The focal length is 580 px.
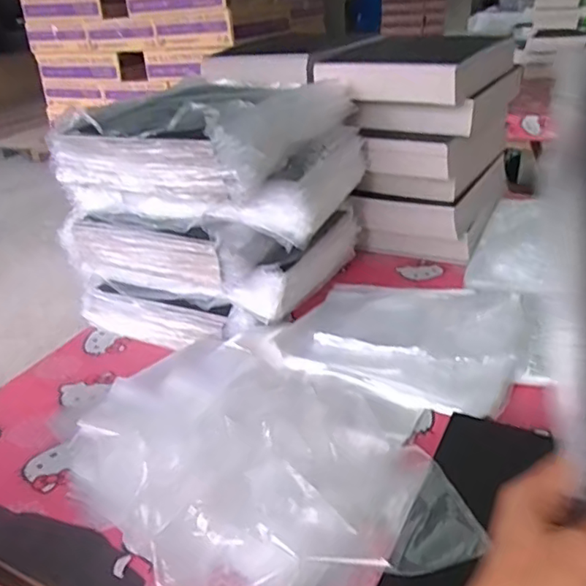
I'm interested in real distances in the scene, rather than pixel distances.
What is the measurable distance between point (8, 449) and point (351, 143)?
696 millimetres

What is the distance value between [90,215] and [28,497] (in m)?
0.426

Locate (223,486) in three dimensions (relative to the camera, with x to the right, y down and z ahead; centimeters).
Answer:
(-6.8, 18.8, 56.7)

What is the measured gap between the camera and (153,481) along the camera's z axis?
1.863 feet

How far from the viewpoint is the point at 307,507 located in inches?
21.94

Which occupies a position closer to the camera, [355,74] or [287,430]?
[287,430]

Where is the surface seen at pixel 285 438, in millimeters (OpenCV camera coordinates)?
(-8, 158, 635)

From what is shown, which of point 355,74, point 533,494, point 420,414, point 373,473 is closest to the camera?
point 533,494

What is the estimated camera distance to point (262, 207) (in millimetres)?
799

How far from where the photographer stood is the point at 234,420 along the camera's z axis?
617 millimetres

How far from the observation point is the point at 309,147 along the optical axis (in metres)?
0.877

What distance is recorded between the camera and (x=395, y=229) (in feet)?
3.570

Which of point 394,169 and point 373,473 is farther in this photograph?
point 394,169

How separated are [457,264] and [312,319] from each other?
0.337 m

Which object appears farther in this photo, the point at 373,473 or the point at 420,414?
the point at 420,414

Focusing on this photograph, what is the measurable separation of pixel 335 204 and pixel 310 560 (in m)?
0.523

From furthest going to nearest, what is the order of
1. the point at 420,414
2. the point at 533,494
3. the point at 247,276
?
1. the point at 247,276
2. the point at 420,414
3. the point at 533,494

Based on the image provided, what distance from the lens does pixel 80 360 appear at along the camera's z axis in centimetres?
89.5

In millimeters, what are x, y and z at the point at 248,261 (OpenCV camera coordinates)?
(-63, -44, 812)

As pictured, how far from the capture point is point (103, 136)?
78.5 cm

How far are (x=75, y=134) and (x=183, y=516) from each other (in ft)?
1.874

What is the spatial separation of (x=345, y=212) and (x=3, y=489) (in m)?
0.665

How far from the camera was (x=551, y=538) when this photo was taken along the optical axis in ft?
0.968
